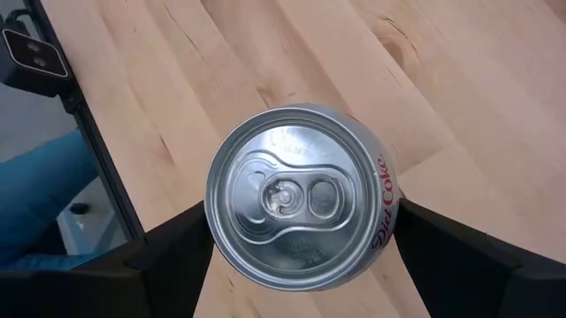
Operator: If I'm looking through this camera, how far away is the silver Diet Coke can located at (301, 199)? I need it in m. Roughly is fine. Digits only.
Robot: 0.08
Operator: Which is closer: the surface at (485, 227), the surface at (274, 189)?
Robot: surface at (274, 189)
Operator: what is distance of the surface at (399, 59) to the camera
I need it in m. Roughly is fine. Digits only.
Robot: 0.19
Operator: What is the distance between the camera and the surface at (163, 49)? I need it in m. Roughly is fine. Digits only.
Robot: 0.24
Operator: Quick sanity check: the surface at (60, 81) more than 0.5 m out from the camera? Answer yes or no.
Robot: No.
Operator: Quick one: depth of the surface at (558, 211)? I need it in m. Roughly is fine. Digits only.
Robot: 0.16
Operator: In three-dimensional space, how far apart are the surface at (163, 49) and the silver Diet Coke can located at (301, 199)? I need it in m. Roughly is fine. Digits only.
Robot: 0.22
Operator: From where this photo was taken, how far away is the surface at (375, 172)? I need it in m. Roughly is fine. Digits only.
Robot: 0.08
